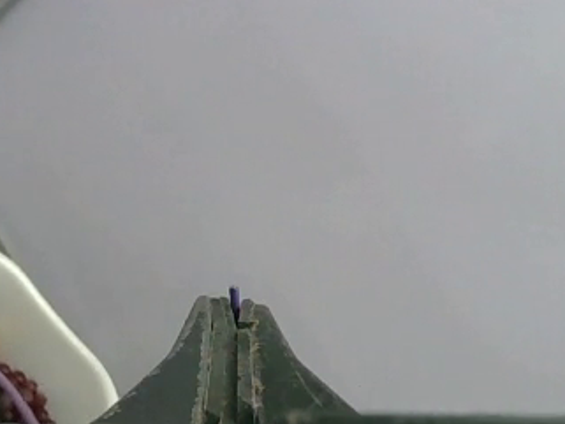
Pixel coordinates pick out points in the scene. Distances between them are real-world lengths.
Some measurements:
est. distance the spot at pixel column 32, row 37 to the spot at pixel column 97, row 157 - 21 cm
Euclidean the spot at pixel column 481, row 287–the spot at pixel column 465, row 124 - 18 cm
direct distance the spot at pixel column 440, row 182–the spot at pixel column 430, row 20 - 18 cm
the spot at pixel column 465, row 124 z distance from camera - 77 cm
